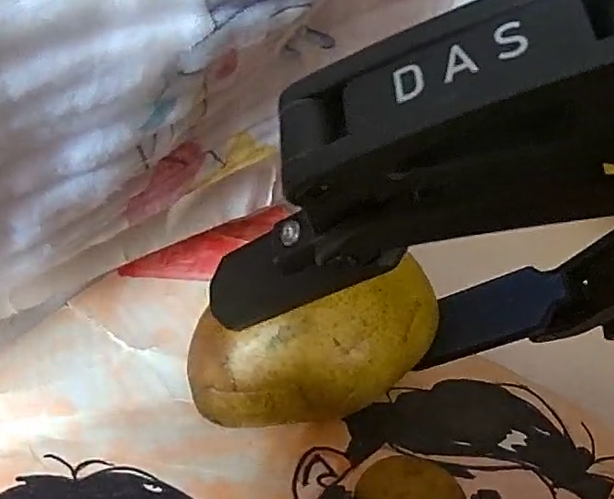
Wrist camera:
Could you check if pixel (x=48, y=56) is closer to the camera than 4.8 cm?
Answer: no
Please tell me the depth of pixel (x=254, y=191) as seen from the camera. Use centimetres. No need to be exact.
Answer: 21 cm
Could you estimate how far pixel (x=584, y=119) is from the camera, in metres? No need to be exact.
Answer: 0.09 m
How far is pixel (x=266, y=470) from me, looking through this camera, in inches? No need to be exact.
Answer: 7 in
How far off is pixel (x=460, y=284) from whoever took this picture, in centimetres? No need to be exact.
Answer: 26 cm
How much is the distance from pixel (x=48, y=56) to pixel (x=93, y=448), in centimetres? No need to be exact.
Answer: 11 cm
